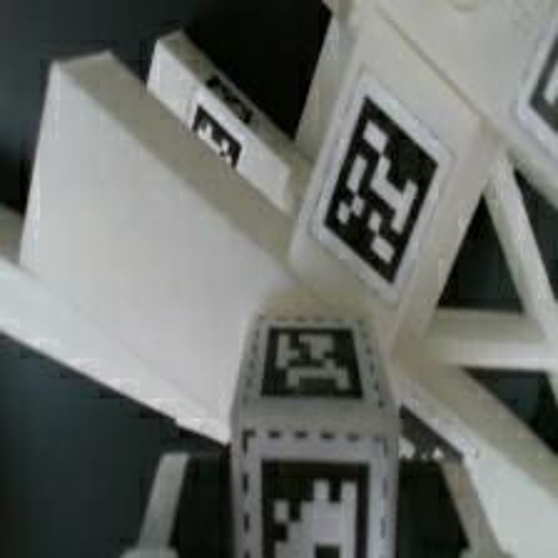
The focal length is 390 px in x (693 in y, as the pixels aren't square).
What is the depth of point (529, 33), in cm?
8.8
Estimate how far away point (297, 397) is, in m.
0.070
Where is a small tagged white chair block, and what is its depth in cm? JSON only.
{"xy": [160, 242], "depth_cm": 9.7}
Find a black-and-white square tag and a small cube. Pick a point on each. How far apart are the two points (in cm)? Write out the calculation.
Black-and-white square tag: pixel (387, 175), depth ≈ 9.5 cm
Small cube: pixel (317, 422), depth ≈ 6.7 cm
Offset across the image ≈ 3.4 cm
Depth offset = 9.5 − 6.7 = 2.8 cm
Total distance = √(offset across the image² + depth offset²) = √(3.4² + 2.8²) = 4.4 cm
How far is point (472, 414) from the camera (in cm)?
11.4
